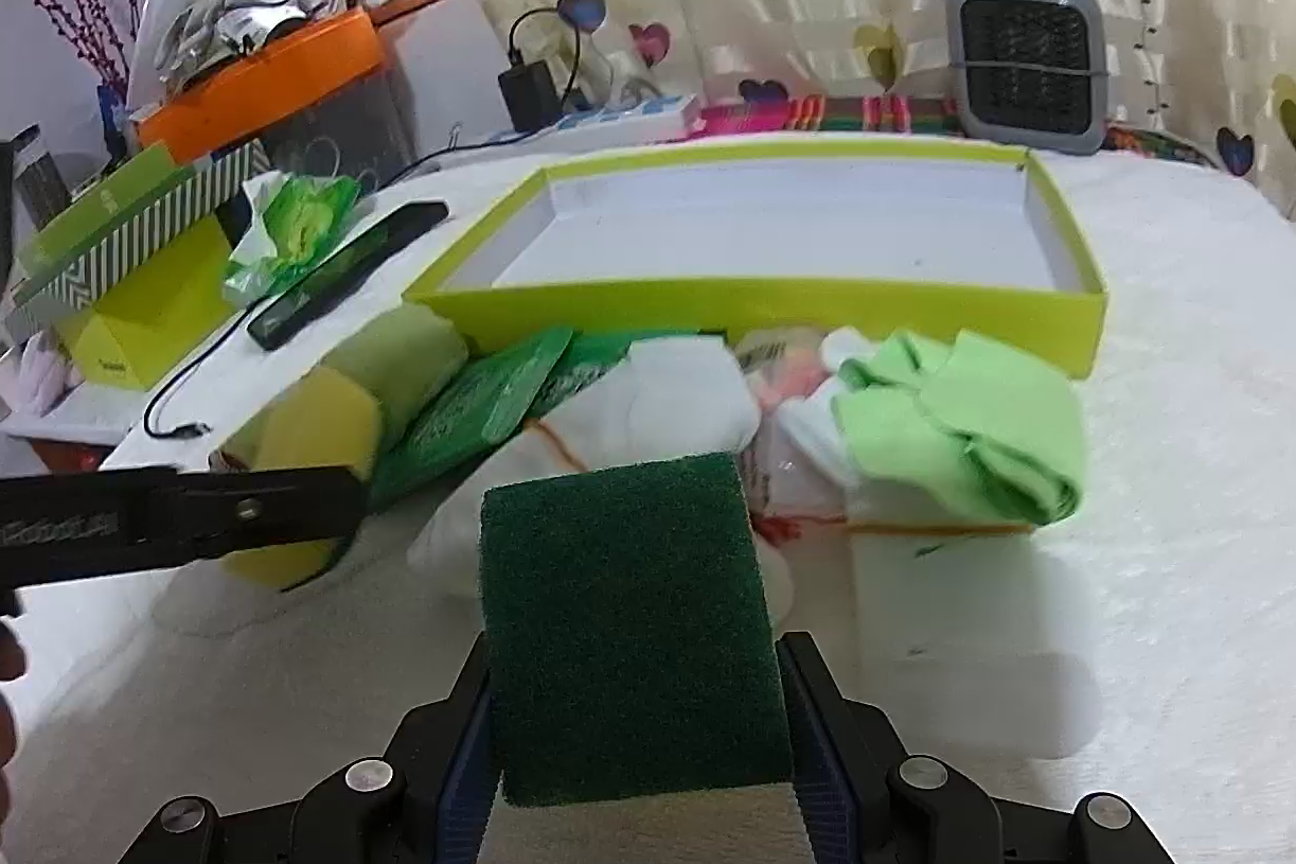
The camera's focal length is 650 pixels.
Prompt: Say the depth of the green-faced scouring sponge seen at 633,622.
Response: 9.7cm.

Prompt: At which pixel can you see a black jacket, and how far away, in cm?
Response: Not visible.

